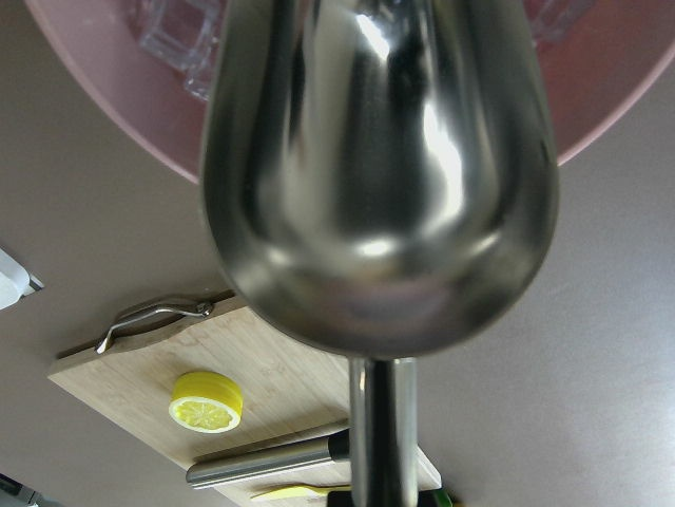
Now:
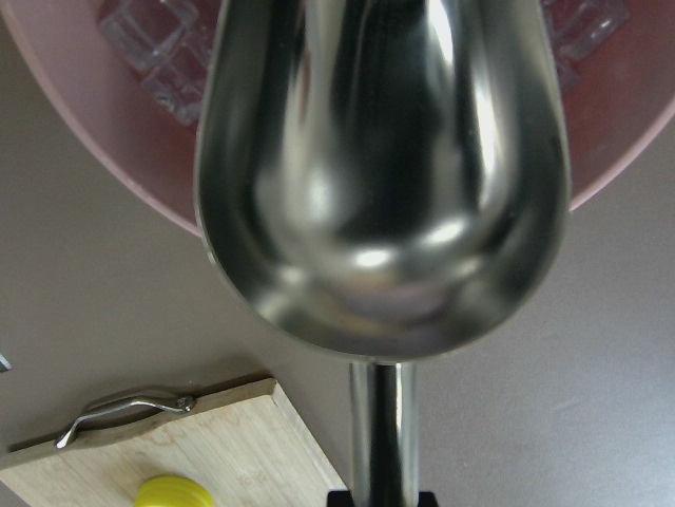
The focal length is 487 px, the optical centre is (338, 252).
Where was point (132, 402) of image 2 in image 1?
[156, 310]
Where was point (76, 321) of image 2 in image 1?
[94, 241]
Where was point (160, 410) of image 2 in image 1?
[183, 315]
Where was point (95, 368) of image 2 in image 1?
[118, 282]
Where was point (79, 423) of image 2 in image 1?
[113, 330]
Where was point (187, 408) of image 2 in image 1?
[206, 312]
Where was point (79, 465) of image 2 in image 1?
[119, 366]
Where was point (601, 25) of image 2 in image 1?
out of view
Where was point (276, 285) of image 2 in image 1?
moved
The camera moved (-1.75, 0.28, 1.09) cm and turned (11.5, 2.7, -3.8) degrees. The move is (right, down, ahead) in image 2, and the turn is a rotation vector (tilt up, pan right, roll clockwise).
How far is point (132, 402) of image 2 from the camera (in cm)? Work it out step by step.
Match in image 1: (156, 310)
Lens distortion: small
Without the rotation = (156, 310) rotated by (-11.5, -2.7, 3.8) degrees = (114, 401)
Shift in x = 114 − 132 = -18 px
Pixels from centre = 114 − 338 = -224 px
Depth = (focal length × move right − pixels from centre × move ahead) ÷ shift = (487 × (-1.75) − (-224) × 1.09) ÷ (-18) = (-852.25 − (-244.16)) ÷ (-18) = -608.09 ÷ (-18) = 33.8 cm
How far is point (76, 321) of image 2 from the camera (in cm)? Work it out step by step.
Match in image 1: (94, 241)
Lens distortion: small
Without the rotation = (94, 241) rotated by (-11.5, -2.7, 3.8) degrees = (59, 323)
Shift in x = 59 − 76 = -17 px
Pixels from centre = 59 − 338 = -279 px
Depth = (focal length × move right − pixels from centre × move ahead) ÷ shift = (487 × (-1.75) − (-279) × 1.09) ÷ (-17) = (-852.25 − (-304.11)) ÷ (-17) = -548.14 ÷ (-17) = 32.2 cm
